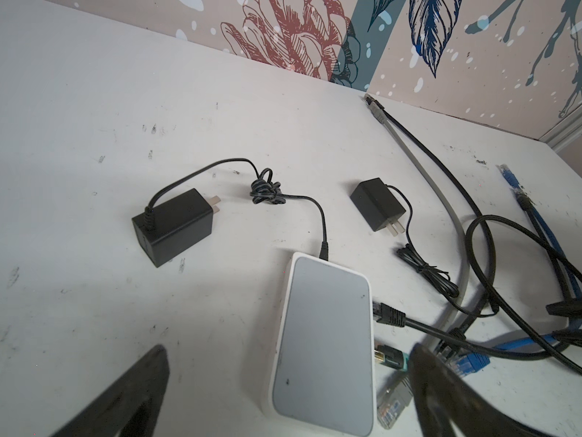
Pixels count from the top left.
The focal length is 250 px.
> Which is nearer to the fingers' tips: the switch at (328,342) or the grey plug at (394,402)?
The switch.
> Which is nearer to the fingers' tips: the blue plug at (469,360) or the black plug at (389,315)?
The black plug.
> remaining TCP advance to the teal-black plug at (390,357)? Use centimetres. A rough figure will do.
About 6 cm.
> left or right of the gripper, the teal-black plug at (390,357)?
Right.
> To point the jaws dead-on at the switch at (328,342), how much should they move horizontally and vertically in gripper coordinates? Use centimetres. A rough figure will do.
Right: 3 cm, down: 6 cm.
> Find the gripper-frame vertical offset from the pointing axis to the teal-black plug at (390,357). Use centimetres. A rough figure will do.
Down: 9 cm.
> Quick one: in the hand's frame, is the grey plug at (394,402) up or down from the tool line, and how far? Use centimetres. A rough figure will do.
Down: 10 cm.
